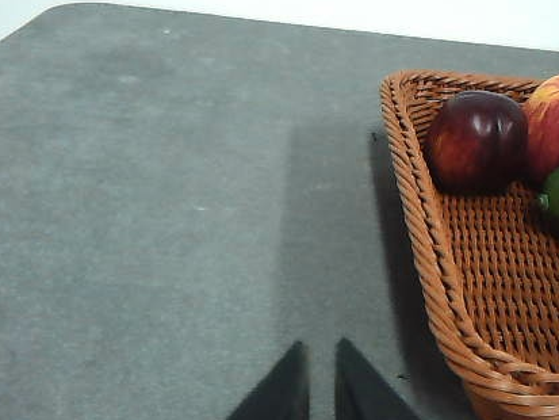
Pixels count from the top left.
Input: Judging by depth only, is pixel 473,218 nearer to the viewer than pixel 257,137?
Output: yep
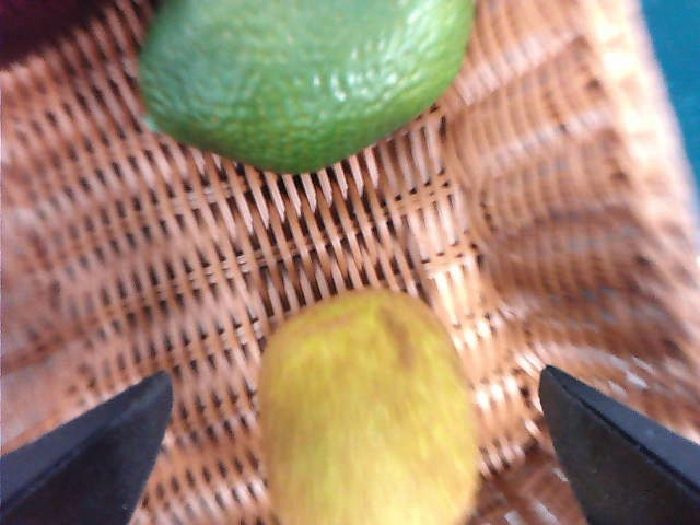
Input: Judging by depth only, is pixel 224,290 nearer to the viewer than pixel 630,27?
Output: nope
